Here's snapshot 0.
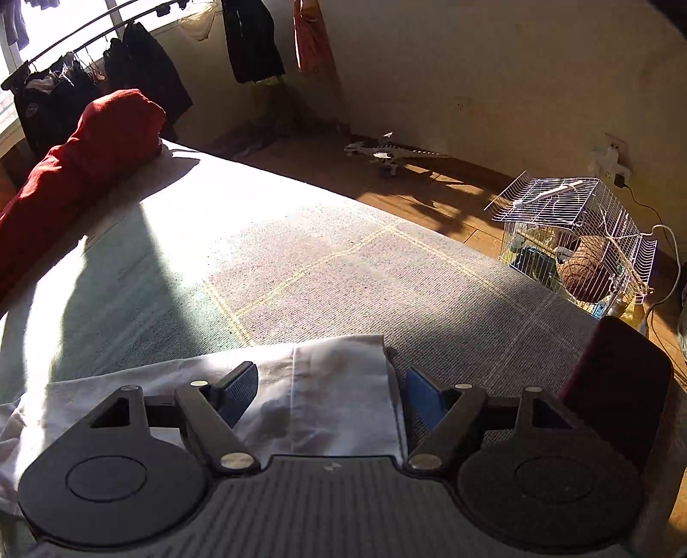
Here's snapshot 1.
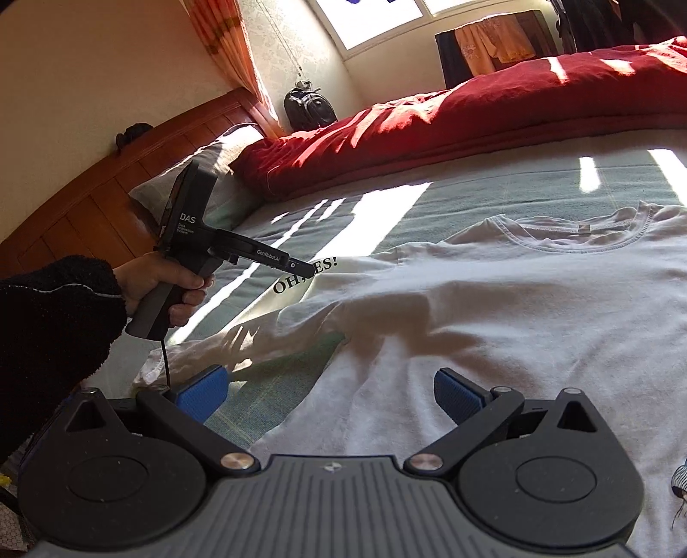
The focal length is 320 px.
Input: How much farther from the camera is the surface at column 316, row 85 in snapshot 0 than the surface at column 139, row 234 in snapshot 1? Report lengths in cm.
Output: 43.3 cm
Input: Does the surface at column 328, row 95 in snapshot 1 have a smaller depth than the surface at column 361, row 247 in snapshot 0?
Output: no
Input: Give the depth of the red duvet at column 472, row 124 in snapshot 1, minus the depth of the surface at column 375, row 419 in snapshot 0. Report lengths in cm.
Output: 42.3 cm
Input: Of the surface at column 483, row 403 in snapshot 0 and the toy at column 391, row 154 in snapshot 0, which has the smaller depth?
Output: the surface at column 483, row 403 in snapshot 0
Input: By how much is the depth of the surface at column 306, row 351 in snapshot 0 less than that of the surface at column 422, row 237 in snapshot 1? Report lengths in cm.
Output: 24.8 cm
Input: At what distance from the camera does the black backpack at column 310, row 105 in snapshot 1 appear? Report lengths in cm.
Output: ~164.0 cm
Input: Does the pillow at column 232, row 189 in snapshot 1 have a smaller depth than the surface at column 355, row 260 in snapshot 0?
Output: no
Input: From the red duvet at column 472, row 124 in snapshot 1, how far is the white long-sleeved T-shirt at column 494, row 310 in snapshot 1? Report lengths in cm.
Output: ~51.9 cm
